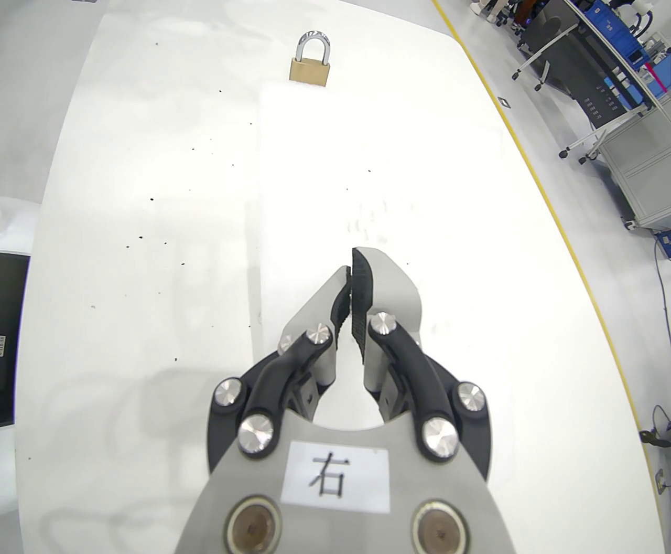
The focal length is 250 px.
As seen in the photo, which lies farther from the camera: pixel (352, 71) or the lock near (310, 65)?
Pixel (352, 71)
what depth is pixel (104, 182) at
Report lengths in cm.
~19.9 cm
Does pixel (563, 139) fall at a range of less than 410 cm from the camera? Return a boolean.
True
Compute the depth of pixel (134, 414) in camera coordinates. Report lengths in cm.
~14.9 cm
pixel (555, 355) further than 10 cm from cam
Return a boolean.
True
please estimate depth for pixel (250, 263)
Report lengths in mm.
~208 mm
